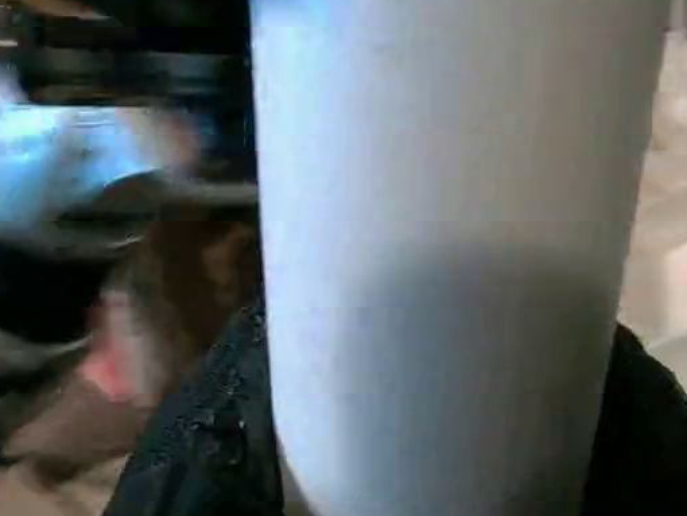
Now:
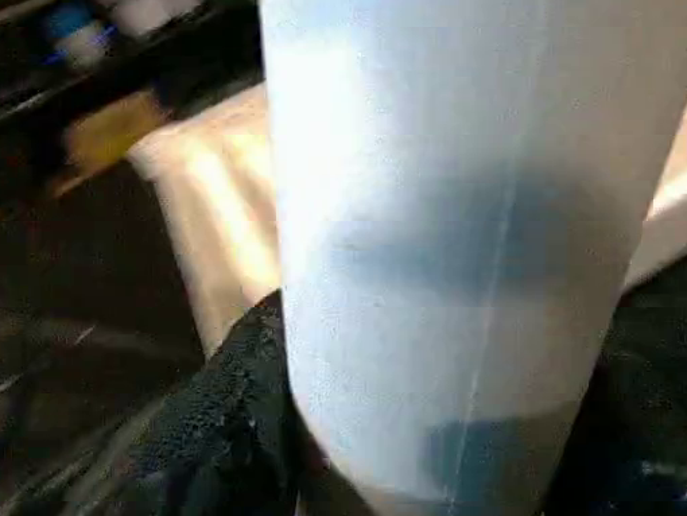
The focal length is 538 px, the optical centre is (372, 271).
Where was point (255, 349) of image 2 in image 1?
on the gripper
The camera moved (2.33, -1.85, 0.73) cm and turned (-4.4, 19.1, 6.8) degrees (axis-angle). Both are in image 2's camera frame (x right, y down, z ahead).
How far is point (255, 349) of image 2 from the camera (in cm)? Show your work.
In image 1: it moves with the camera, so can't triangulate
Estimated depth ≈ 8.0 cm
